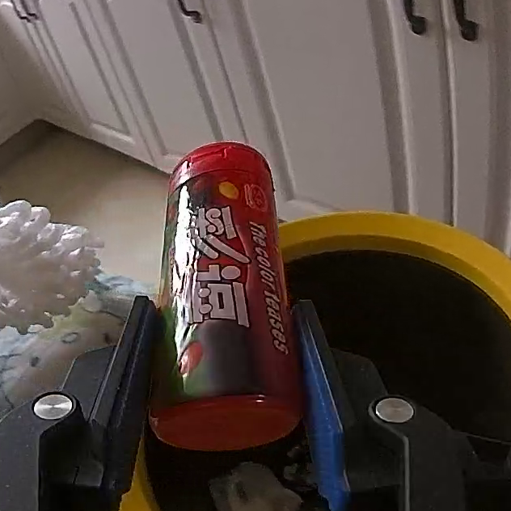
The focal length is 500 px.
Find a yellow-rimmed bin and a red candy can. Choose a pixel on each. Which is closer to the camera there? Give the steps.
Yellow-rimmed bin: at (458, 331), depth ≈ 31.1 cm
Red candy can: at (229, 389), depth ≈ 9.5 cm
Depths: 9.5 < 31.1
Closer: red candy can
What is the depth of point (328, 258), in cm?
35.3
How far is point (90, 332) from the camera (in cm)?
28.6
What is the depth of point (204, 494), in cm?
31.7
